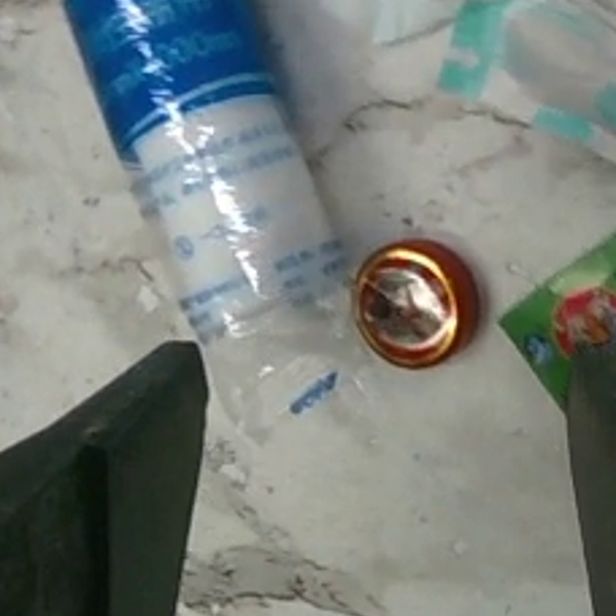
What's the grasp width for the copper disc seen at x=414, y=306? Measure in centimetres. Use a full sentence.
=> To fit around the copper disc seen at x=414, y=306, the fingers should spread 2.5 centimetres.
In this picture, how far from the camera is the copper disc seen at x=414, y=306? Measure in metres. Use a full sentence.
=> The depth of the copper disc seen at x=414, y=306 is 0.211 metres.
